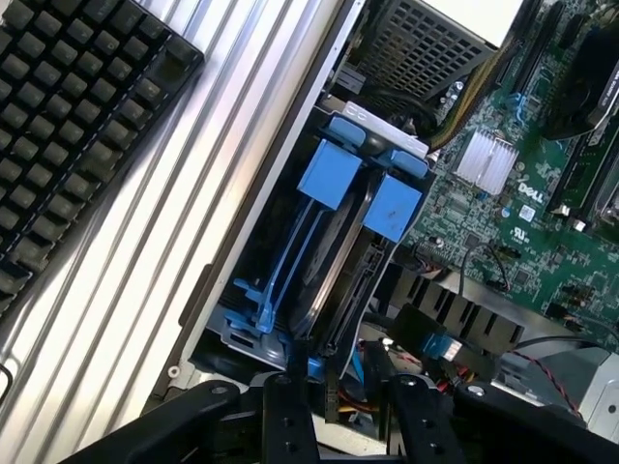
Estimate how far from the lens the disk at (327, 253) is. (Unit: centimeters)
19.6 centimeters
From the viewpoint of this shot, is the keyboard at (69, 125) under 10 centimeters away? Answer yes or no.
No
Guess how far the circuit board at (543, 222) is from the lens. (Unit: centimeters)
34.1 centimeters
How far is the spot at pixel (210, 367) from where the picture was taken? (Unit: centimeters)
16.7 centimeters
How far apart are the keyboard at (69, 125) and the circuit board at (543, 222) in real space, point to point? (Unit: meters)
0.397 meters
